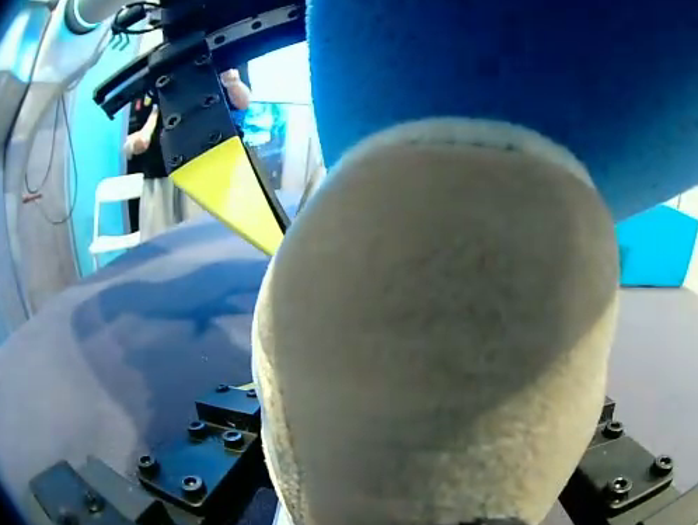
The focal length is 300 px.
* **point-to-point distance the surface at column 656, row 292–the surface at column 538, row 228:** 19 in
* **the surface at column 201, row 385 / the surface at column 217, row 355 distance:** 1 in
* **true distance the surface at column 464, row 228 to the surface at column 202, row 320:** 8 in
